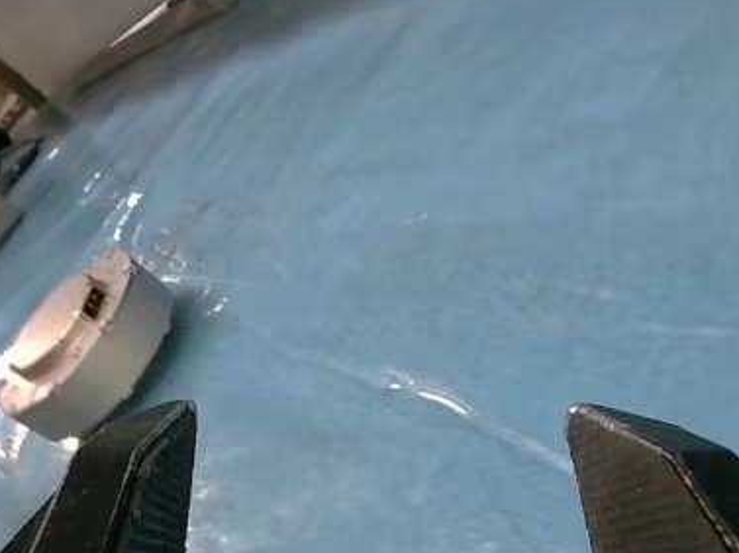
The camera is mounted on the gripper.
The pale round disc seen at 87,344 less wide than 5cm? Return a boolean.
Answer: false
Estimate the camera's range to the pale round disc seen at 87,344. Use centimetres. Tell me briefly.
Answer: The range from the camera to the pale round disc seen at 87,344 is 32.7cm.
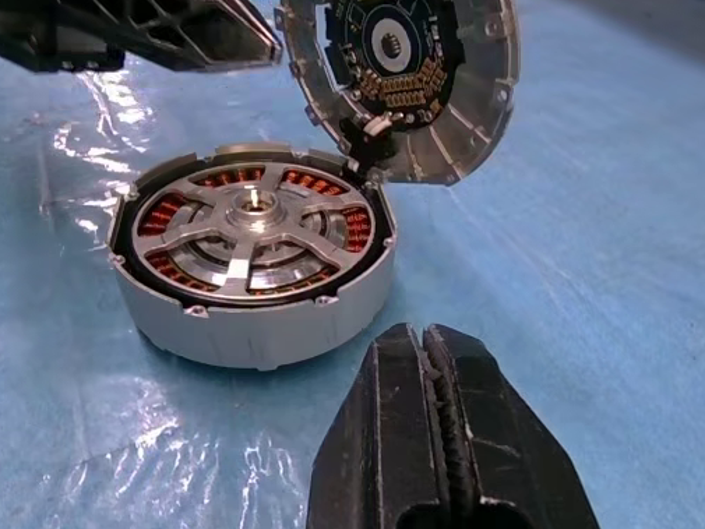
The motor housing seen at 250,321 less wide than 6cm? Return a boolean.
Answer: false
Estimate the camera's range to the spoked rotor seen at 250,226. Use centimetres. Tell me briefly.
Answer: The range from the camera to the spoked rotor seen at 250,226 is 17.4cm.
